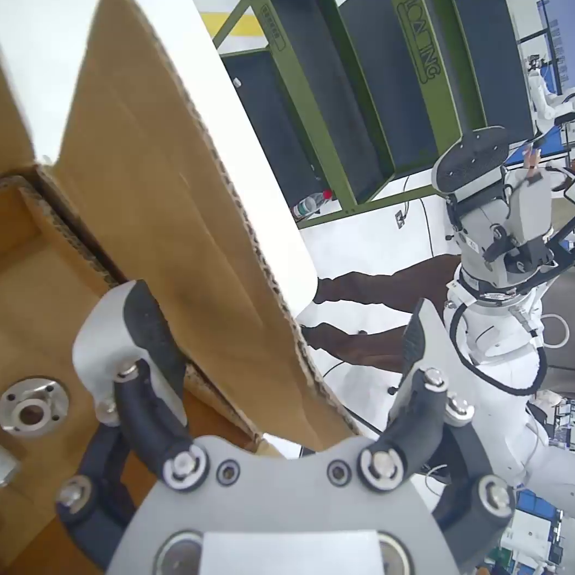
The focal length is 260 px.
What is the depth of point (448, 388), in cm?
8.1
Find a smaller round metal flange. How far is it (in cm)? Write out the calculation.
Position in the image: (32, 407)
Edges: (33, 377), (33, 437)
Size in pixels = 437 − 377 = 60 px
Real size ≈ 5.3 cm
Depth = focal length × real size / size in pixels = 260 × 5.3 / 60 = 23.0 cm
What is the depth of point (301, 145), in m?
1.119
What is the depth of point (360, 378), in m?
1.623
